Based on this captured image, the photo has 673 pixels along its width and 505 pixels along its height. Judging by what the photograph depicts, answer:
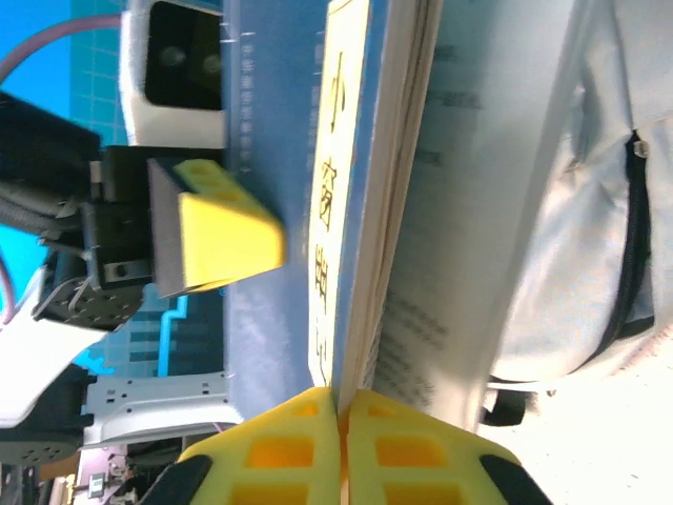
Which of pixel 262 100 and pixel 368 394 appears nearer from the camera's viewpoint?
pixel 368 394

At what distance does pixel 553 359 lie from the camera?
0.287 metres

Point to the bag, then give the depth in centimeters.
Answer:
(599, 189), 27.0 centimeters

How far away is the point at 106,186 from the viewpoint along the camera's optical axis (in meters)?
0.176

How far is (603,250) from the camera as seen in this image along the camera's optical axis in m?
0.269

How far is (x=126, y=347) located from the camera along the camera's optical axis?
30.19 inches

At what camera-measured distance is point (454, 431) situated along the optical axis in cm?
7.0

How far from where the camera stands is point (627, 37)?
10.24 inches

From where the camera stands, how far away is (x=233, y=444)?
0.067 metres

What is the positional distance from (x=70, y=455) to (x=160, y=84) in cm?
44.0

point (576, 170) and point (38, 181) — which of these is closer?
point (38, 181)

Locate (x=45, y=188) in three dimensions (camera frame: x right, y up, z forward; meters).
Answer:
(-0.153, 0.036, 0.213)

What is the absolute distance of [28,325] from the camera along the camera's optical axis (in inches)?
11.44

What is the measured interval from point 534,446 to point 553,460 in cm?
1.8

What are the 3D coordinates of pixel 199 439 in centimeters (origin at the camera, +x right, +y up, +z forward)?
(-17.6, -23.1, 51.7)

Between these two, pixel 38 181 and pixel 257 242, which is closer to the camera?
pixel 257 242

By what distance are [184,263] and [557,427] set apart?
0.316 metres
